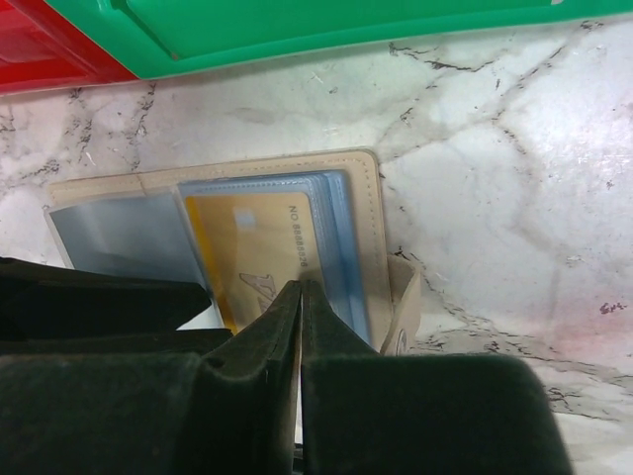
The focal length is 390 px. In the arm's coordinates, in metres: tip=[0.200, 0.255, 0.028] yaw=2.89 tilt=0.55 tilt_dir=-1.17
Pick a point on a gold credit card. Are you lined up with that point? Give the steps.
Gold credit card: pixel (255, 237)
Going straight down, the gripper lands at: (318, 271)
Error right in the image ≈ -0.022 m
Error up in the image ≈ 0.016 m
Image right, in the arm's axes = (cos(yaw), sin(yaw)) = (cos(2.89), sin(2.89)) = (-0.969, 0.249)
Image up, in the arm's axes = (-sin(yaw), cos(yaw)) = (-0.249, -0.969)
Move = error right × image right + error up × image up = -0.022 × (-0.969, 0.249) + 0.016 × (-0.249, -0.969) = (0.017, -0.021) m
New position = tip + move = (0.200, 0.255) + (0.017, -0.021) = (0.217, 0.234) m
Length of the move = √(0.017² + (-0.021)²) = 0.027 m
Lined up (within 0.02 m)? 0.027 ≥ 0.02, so no
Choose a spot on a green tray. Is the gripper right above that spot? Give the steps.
Green tray: pixel (159, 39)
Going straight down, the gripper lands at: (318, 271)
Error right in the image ≈ -0.023 m
Error up in the image ≈ 0.086 m
Image right, in the arm's axes = (cos(yaw), sin(yaw)) = (cos(2.89), sin(2.89)) = (-0.969, 0.249)
Image up, in the arm's axes = (-sin(yaw), cos(yaw)) = (-0.249, -0.969)
Move = error right × image right + error up × image up = -0.023 × (-0.969, 0.249) + 0.086 × (-0.249, -0.969) = (0.001, -0.089) m
New position = tip + move = (0.200, 0.255) + (0.001, -0.089) = (0.201, 0.166) m
Length of the move = √(0.001² + (-0.089)²) = 0.089 m
Lined up (within 0.02 m)? 0.089 ≥ 0.02, so no
